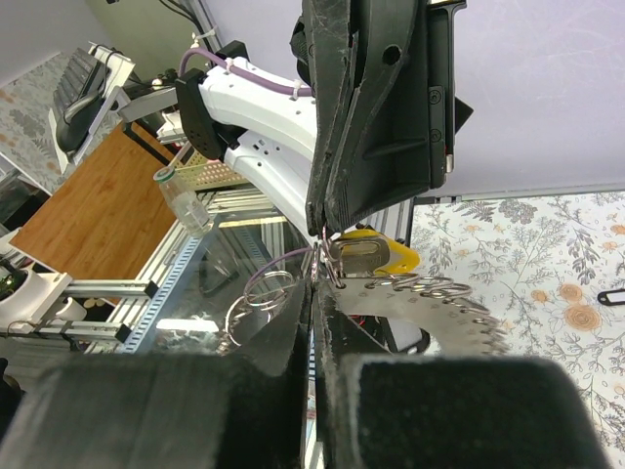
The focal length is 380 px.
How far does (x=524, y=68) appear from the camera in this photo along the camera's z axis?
0.58m

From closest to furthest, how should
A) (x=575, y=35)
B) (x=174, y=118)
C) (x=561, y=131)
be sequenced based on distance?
(x=575, y=35) → (x=561, y=131) → (x=174, y=118)

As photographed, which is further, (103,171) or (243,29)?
(103,171)

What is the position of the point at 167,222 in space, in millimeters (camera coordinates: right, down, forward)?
(-879, -99, 2259)

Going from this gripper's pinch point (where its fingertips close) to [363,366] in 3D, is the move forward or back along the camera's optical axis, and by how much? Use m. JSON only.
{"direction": "back", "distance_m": 0.115}

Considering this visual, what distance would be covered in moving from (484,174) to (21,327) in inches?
38.97

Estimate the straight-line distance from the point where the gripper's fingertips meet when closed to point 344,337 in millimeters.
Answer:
61

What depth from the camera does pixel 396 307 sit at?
0.512 ft

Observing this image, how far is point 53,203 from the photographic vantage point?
1741 mm

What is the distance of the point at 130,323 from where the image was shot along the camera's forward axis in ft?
2.46

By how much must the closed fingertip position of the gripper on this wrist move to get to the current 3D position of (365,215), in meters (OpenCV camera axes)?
(0.021, -0.028, 0.010)

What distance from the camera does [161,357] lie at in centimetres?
3.5

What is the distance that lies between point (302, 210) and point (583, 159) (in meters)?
0.52

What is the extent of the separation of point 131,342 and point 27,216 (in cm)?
182.8

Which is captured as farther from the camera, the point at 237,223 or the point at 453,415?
the point at 237,223

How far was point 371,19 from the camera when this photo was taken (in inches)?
6.53

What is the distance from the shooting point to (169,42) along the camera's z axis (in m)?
2.29

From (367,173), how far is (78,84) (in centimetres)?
68.5

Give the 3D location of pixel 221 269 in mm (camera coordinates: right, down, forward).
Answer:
(-200, 64, 808)

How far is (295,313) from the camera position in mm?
106

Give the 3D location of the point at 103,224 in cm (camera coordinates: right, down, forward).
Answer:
(-107.0, -7.4, 190.8)

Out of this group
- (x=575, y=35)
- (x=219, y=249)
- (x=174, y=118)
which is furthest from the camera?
(x=174, y=118)

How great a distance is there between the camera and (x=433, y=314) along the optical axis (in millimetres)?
155

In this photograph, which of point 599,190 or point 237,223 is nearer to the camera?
point 599,190

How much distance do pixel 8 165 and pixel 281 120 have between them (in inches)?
77.90

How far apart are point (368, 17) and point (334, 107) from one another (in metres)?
0.05

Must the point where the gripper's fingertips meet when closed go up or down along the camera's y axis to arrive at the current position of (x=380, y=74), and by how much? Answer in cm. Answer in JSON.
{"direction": "up", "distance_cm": 8.7}
